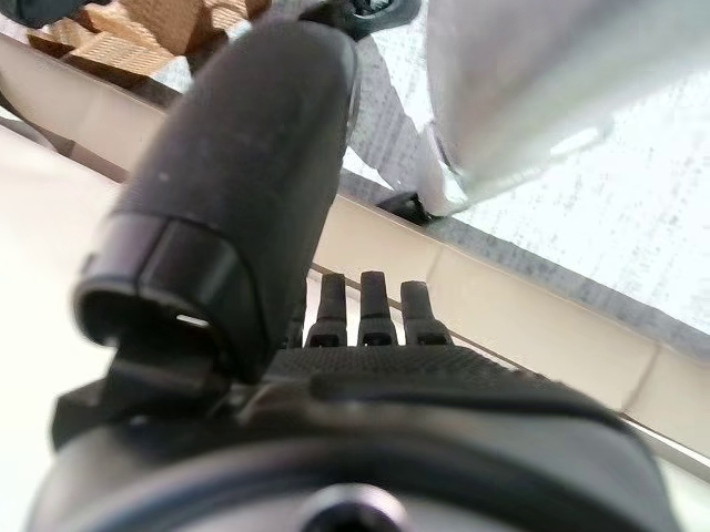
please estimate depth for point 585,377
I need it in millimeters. 282 mm.
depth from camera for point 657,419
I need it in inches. 10.6 in.
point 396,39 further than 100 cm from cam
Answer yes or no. No.
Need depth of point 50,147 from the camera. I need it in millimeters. 321 mm.
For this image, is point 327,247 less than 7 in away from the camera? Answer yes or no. No.
